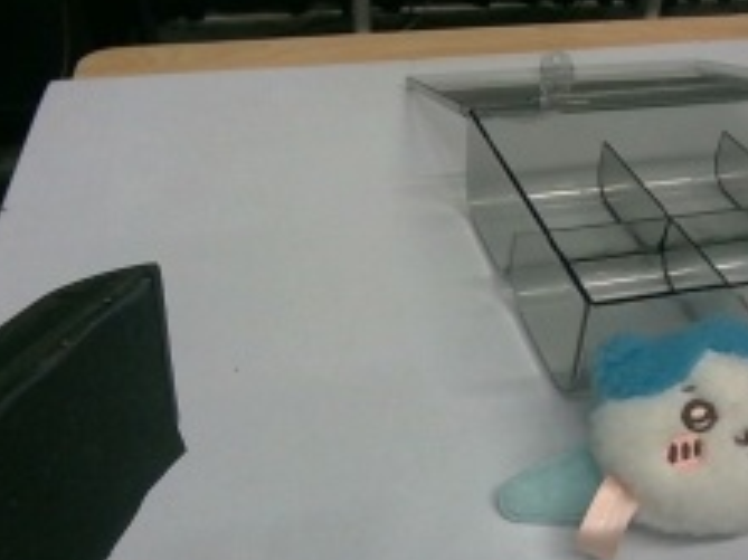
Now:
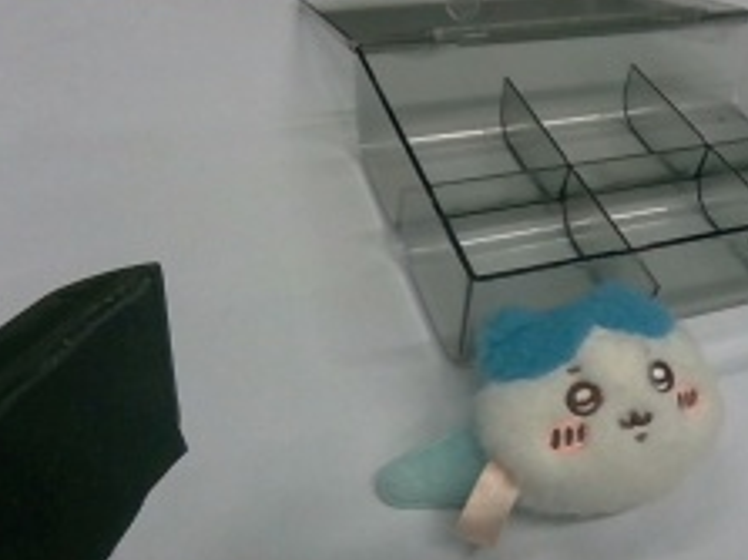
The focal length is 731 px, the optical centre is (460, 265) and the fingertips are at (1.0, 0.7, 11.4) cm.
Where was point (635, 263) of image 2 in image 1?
[738, 301]
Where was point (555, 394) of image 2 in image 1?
[671, 410]
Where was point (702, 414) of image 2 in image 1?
out of view
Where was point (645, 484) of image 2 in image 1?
out of view
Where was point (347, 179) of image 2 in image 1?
[456, 232]
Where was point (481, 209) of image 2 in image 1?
[584, 257]
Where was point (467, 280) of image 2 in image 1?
[583, 305]
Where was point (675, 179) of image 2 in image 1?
out of view
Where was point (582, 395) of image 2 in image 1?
[698, 412]
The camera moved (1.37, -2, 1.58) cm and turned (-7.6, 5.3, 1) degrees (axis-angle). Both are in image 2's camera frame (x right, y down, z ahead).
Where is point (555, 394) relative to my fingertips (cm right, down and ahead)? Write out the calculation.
Same point in image 1: (671, 410)
Lens distortion: small
Corrected for the turn = (671, 410) rotated by (7.6, -5.3, -1) degrees = (598, 306)
Parallax in y = 306 - 394 = -88 px
Pixels from centre = 306 - 265 = 41 px
Depth = (focal length · move down - pixels from centre · move ahead) / parallax = (731 · (-2) - 41 · 1.58) / (-88) = (-1462 - 64.78) / (-88) = -1526.78 / (-88) = 17.3 cm
Right of the camera = (x - centre x) · depth / focal length = (555 - 460) · 17.3 / 731 = 2.2 cm
Down from the camera = (y - centre y) · depth / focal length = (394 - 265) · 17.3 / 731 = 3.1 cm
From the fingertips = (right, down, depth) - fingertips = (2.2, 3.1, 17.3) - (1.0, 0.7, 11.4) = (1.2, 2.4, 5.9) cm
Is that point where the fingertips would close? no
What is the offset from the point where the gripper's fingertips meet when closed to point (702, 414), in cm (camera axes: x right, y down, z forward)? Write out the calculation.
Same point in image 1: out of view, so can't triangulate
Estimated depth ≈ 18.2 cm
Right of the camera = (x - centre x) · depth / focal length = (702 - 460) · 18.2 / 731 = 6.0 cm
Down from the camera = (y - centre y) · depth / focal length = (414 - 265) · 18.2 / 731 = 3.7 cm
From the fingertips = (right, down, depth) - fingertips = (6.0, 3.7, 18.2) - (1.0, 0.7, 11.4) = (5.0, 3.0, 6.8) cm
Is that point where the fingertips would close? no
